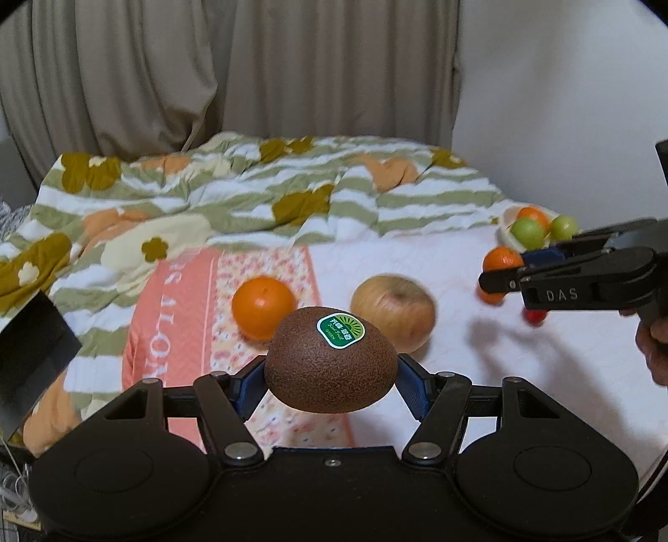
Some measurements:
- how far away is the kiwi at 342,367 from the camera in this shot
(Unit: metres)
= 0.120
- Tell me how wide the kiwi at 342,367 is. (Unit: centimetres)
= 5.6
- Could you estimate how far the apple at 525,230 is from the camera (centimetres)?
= 35.2
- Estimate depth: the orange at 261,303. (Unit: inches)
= 9.9
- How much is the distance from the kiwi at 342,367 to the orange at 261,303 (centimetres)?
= 14.7
